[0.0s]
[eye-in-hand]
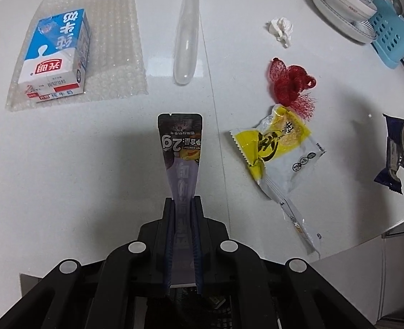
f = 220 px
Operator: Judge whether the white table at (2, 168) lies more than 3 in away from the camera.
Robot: Yes.
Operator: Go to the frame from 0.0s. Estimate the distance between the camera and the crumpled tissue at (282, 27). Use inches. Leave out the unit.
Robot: 10.5
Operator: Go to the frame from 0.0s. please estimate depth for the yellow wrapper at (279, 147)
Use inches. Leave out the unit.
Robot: 8.5
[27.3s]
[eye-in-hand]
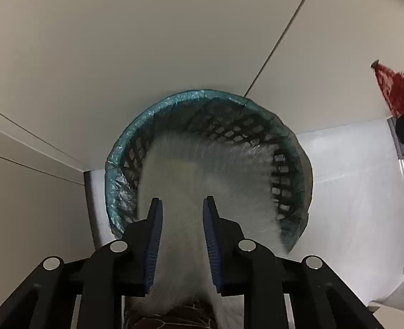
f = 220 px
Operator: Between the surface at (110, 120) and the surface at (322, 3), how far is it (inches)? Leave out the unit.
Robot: 12.7
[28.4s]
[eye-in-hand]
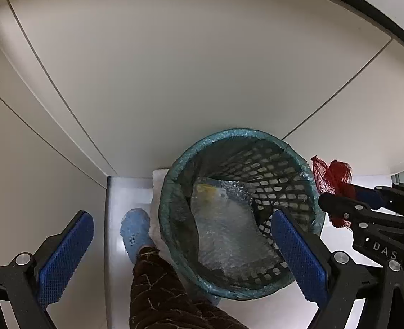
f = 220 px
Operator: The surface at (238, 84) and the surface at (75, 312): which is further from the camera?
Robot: surface at (75, 312)
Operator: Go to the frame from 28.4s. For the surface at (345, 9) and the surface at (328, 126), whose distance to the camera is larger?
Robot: surface at (328, 126)
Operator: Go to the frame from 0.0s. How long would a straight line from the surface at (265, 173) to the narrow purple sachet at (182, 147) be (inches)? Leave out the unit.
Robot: 3.8
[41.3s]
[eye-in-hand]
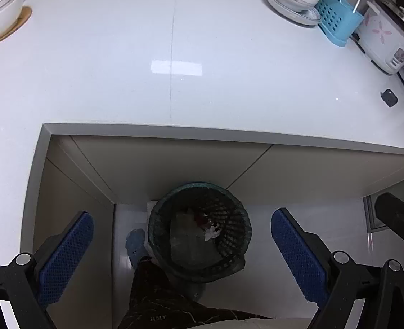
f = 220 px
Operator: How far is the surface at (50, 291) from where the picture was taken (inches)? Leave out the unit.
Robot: 2.3
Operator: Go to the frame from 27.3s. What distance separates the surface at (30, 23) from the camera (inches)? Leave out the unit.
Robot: 3.8
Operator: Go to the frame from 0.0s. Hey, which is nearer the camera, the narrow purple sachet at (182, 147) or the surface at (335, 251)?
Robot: narrow purple sachet at (182, 147)
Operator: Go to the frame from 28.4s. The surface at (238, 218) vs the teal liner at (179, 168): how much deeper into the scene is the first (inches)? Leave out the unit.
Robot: 8.8
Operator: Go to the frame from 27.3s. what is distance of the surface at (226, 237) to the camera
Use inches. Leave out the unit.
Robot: 3.5
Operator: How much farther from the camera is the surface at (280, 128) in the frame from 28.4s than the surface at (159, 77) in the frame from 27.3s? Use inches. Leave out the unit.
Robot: 4.9
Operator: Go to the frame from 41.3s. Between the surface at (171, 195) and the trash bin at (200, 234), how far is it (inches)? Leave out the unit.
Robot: 9.5
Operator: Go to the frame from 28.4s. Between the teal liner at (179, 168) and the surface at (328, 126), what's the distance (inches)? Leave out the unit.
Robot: 10.8
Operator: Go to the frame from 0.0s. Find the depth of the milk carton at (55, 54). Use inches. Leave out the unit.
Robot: 6.4
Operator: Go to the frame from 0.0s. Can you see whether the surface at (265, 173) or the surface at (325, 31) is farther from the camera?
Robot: surface at (325, 31)
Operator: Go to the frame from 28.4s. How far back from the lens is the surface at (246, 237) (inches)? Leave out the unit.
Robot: 19.9
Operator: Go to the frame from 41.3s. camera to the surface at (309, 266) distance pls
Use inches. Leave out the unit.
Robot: 2.9
